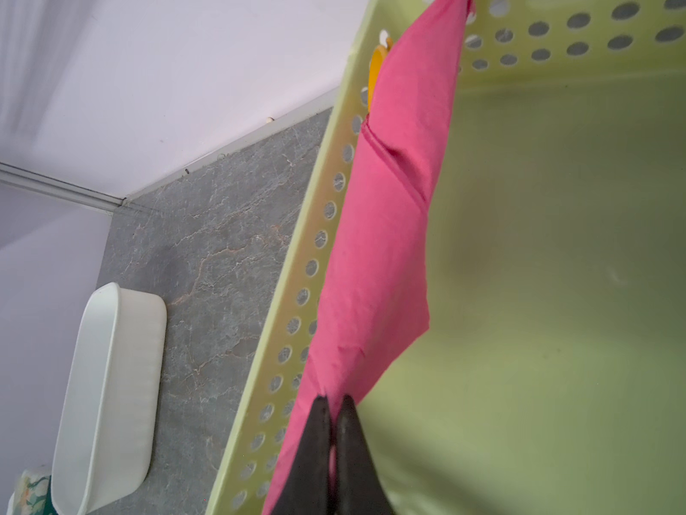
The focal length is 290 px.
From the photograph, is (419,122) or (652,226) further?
(652,226)

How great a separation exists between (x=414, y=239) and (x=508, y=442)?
116mm

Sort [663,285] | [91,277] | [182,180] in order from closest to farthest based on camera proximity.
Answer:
[663,285]
[182,180]
[91,277]

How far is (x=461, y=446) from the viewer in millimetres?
156

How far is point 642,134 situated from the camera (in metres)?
0.135

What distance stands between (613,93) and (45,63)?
1.648ft

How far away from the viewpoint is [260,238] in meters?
0.300

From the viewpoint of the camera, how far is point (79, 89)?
33.2 cm

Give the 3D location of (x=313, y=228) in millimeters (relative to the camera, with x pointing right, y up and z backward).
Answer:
(-15, 14, -146)

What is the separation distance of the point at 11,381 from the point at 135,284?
0.369 m

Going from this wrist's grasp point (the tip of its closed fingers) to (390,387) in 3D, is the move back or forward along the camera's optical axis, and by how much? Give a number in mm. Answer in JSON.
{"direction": "forward", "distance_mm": 87}

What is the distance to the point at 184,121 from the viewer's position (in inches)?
14.73

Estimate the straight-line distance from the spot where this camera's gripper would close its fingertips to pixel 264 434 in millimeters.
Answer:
80

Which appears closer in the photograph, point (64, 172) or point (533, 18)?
point (533, 18)

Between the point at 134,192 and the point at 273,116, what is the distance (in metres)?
0.454

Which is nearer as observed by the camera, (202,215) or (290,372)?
(290,372)

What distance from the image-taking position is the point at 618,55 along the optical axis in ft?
0.434

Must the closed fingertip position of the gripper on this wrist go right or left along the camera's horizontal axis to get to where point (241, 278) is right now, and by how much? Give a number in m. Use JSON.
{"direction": "left", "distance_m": 0.105}

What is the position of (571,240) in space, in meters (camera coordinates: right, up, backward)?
(0.109, 0.008, -0.143)

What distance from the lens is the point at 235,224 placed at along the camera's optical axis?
33.3 cm

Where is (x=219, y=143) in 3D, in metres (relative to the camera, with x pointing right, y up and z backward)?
(-0.184, 0.158, -0.416)

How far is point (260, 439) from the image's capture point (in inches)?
6.10

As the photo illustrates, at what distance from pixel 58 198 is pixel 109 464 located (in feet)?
2.031

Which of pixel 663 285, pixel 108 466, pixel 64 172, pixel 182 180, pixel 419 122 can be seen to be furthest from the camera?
pixel 64 172

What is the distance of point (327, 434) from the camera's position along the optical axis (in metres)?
0.076

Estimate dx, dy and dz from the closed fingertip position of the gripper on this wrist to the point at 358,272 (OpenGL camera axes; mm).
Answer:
(10, 43, 3)

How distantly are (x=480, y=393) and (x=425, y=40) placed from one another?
15.3 centimetres
